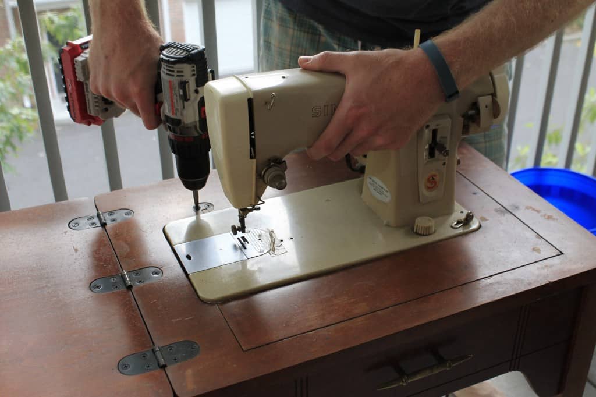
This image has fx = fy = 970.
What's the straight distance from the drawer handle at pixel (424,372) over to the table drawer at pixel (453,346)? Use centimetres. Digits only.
4.8
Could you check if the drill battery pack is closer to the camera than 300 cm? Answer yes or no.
Yes
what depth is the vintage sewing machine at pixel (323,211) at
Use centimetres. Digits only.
122.5
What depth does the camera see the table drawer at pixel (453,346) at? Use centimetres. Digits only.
113.9
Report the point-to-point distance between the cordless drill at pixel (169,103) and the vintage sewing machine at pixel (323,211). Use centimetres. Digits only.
26.3
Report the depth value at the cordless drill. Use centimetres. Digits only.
107.1
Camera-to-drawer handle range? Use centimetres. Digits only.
112.4
